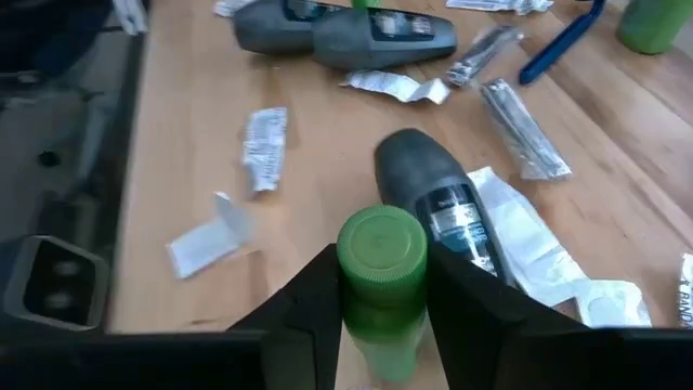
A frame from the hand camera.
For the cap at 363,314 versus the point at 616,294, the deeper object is the point at 616,294.
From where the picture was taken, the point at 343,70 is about 11 inches away.
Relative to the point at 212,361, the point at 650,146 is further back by 7 inches.
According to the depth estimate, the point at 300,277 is 3 inches from the camera.
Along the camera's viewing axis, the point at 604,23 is 11 inches out.
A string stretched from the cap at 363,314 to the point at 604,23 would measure 12 inches.
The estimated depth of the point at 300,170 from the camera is 9 inches.
